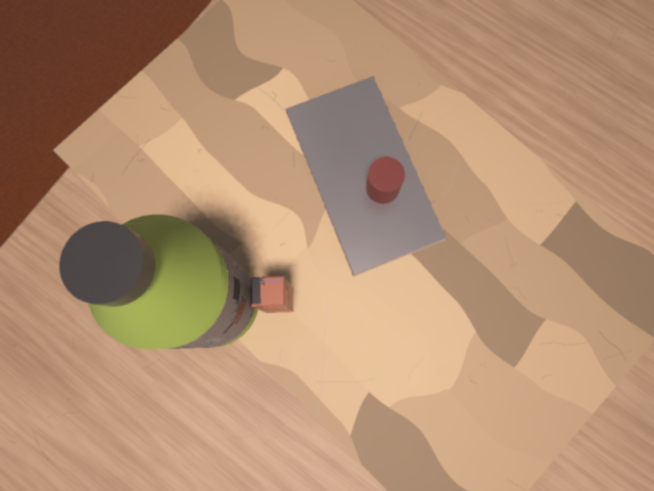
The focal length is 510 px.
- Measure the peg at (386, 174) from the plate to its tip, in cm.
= 2.8
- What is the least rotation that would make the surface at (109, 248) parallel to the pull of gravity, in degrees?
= 90
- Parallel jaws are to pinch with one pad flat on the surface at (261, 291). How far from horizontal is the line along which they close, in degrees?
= 90
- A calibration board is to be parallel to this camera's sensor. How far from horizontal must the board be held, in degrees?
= 11
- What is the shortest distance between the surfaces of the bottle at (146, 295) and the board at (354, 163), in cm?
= 6.4
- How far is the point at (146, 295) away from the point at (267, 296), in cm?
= 9.8
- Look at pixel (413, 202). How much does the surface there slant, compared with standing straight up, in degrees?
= 90
